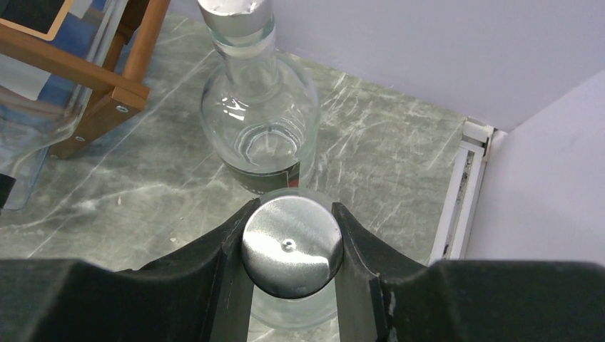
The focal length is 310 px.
Judging by depth only, is pixel (255, 144) nearer to the viewer than pixel (457, 49)?
Yes.
What is the distance between the camera and pixel (538, 224)? Measure in millimetres. Tell me briefly.
279 mm or so.
Tell me if pixel (499, 25) is farther away than pixel (160, 51).
No.
How far is pixel (565, 63) from me, looking through this camera? Measure in millimetres. Tell me briefly.
It's about 282 mm away.
How far from the camera would you say pixel (434, 65) is? Measure in millimetres. Tell me briefly.
About 345 mm.
Could you tell me how far apart pixel (565, 63) and pixel (434, 65) really are? Measure in millimetres. Tell me briefly.
Looks like 116 mm.
Pixel (499, 25) to pixel (538, 224), how far? Measure in millimetres. Tell me briefly.
It's about 184 mm.
